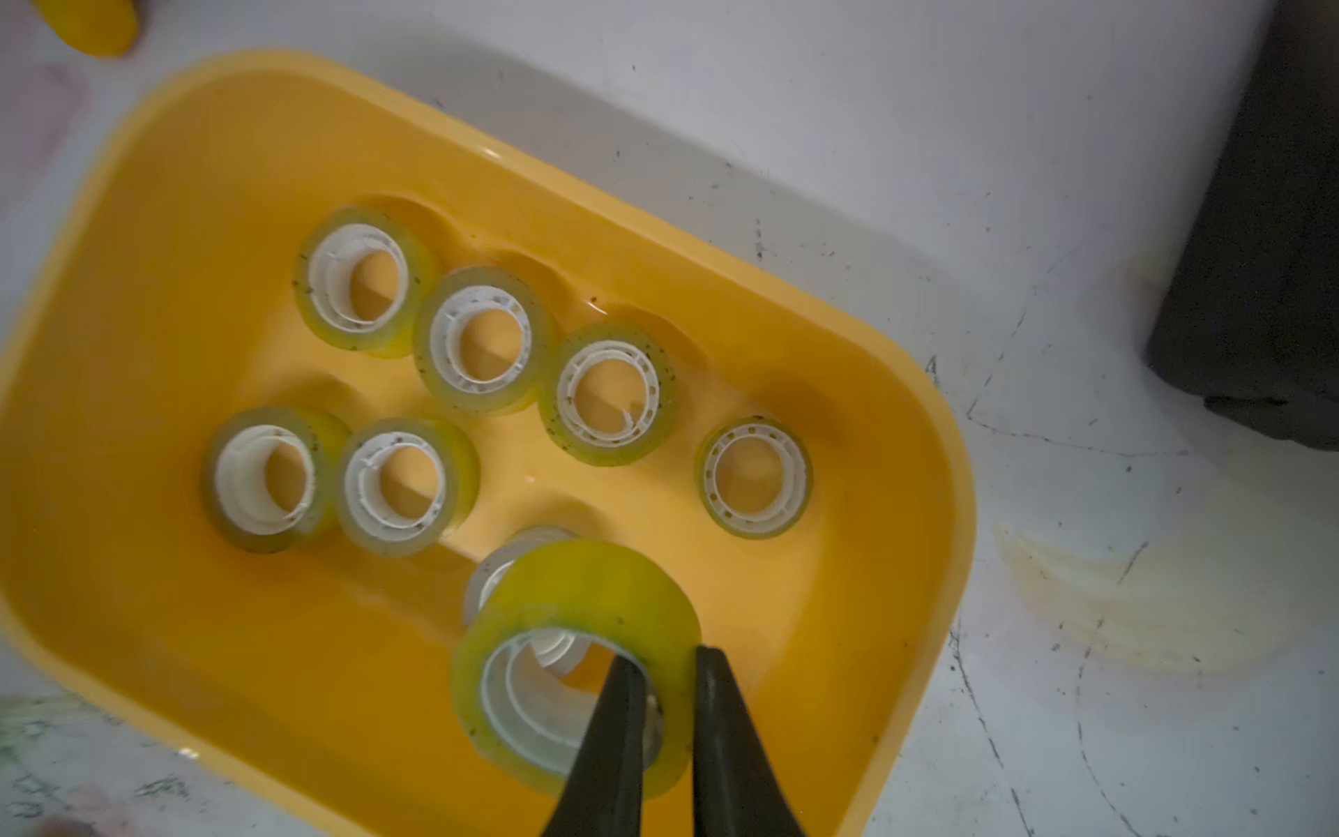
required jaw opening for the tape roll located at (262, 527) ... 4.8 cm.
